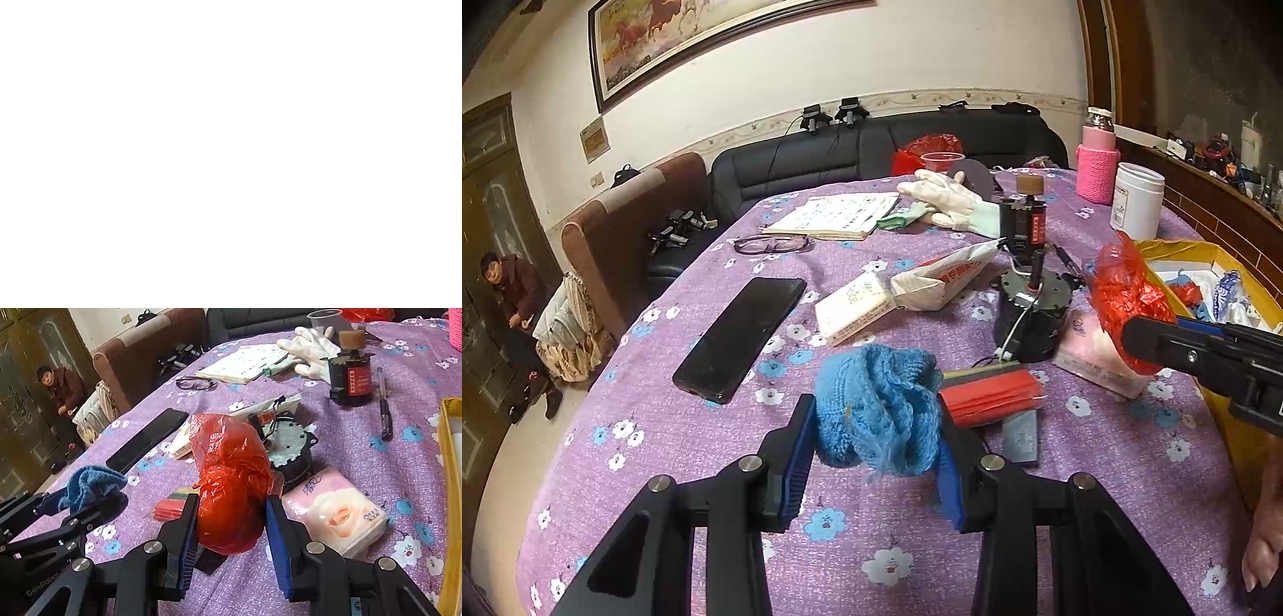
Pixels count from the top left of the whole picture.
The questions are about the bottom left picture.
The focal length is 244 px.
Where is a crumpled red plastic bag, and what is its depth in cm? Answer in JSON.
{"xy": [234, 481], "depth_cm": 11.0}
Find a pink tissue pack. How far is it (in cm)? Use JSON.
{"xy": [337, 520], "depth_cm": 15.7}
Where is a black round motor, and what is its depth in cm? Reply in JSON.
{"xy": [292, 453], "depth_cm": 19.4}
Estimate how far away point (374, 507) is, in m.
0.151
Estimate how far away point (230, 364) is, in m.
0.580
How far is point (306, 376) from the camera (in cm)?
39.1
